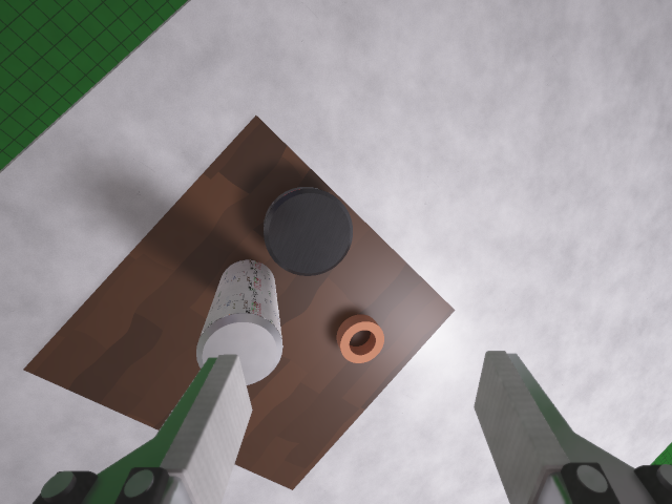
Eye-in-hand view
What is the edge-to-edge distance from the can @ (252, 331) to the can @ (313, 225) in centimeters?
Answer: 1.4 centimetres
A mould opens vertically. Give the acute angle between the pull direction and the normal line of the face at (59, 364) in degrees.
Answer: 0 deg
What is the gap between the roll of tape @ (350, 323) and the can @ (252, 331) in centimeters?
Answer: 8.9 centimetres
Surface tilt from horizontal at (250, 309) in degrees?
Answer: 89 deg
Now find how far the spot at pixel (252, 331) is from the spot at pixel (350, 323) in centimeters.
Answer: 17.0 centimetres
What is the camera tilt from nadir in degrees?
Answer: 19 deg
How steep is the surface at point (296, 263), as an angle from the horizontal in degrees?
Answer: 0 deg
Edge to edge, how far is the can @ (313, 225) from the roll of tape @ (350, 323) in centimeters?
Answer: 7.6 centimetres
